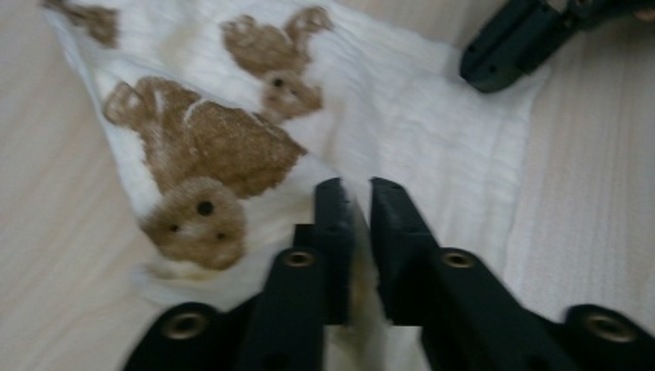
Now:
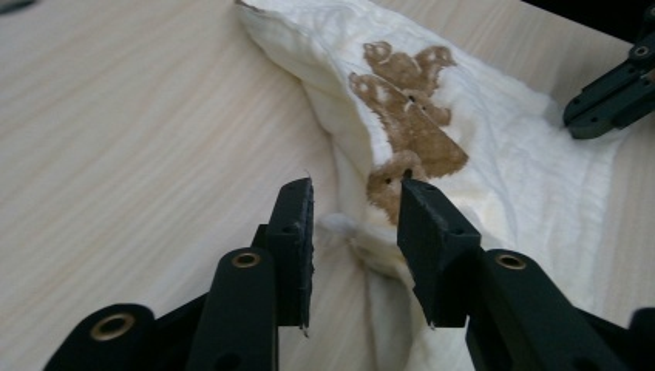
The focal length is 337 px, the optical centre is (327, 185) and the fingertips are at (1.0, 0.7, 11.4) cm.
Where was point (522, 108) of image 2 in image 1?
[418, 67]
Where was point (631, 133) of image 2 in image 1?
[554, 73]
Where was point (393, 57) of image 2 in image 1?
[256, 33]
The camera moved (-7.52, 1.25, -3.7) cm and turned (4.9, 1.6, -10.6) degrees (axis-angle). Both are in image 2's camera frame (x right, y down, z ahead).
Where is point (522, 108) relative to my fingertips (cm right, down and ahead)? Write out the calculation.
Same point in image 1: (418, 67)
Lens distortion: small
Without the rotation = (418, 67) rotated by (-4.9, -1.6, 10.6) degrees = (423, 116)
Parallax in x = 423 - 522 = -99 px
Pixels from centre = 423 - 327 = 96 px
Depth = (focal length * move right - pixels from centre * move ahead) / parallax = (337 * (-7.52) - 96 * (-3.7)) / (-99) = (-2534.24 - (-355.2)) / (-99) = -2179.04 / (-99) = 22.0 cm
Right of the camera ~ 12.9 cm
Down from the camera ~ -5.1 cm
Offset = (right, down, depth) - fingertips = (12.9, -5.1, 22.0) - (1.0, 0.7, 11.4) = (11.9, -5.8, 10.6) cm
Is that point where the fingertips would close? no
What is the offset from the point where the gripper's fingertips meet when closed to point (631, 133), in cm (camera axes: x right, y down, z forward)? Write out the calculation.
Same point in image 1: (554, 73)
Lens distortion: small
Without the rotation = (554, 73) rotated by (-4.9, -1.6, 10.6) degrees = (550, 147)
Parallax in x = 550 - 631 = -81 px
Pixels from centre = 550 - 327 = 223 px
Depth = (focal length * move right - pixels from centre * move ahead) / parallax = (337 * (-7.52) - 223 * (-3.7)) / (-81) = (-2534.24 - (-825.1)) / (-81) = -1709.14 / (-81) = 21.1 cm
Right of the camera ~ 19.2 cm
Down from the camera ~ -3.3 cm
Offset = (right, down, depth) - fingertips = (19.2, -3.3, 21.1) - (1.0, 0.7, 11.4) = (18.2, -4.0, 9.7) cm
Is that point where the fingertips would close? no
